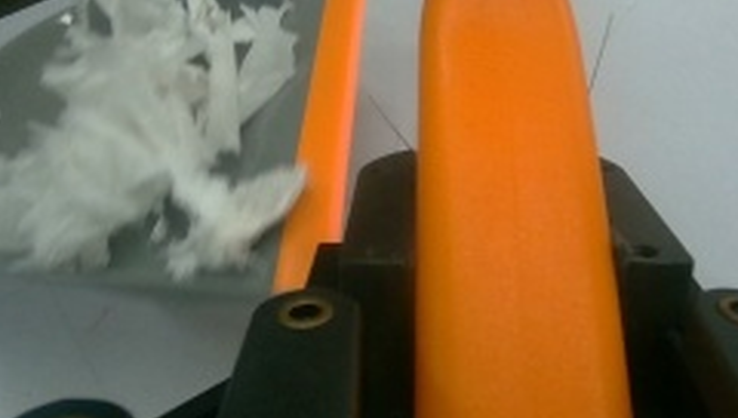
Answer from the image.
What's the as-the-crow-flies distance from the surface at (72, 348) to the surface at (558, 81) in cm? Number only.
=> 23.5
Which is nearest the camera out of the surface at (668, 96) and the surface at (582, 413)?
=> surface at (582, 413)
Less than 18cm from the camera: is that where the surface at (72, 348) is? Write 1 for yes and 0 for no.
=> 0
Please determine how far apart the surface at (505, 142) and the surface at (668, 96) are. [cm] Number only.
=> 24.7
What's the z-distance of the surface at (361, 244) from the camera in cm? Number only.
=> 8.3
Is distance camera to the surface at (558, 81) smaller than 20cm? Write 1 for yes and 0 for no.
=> 1
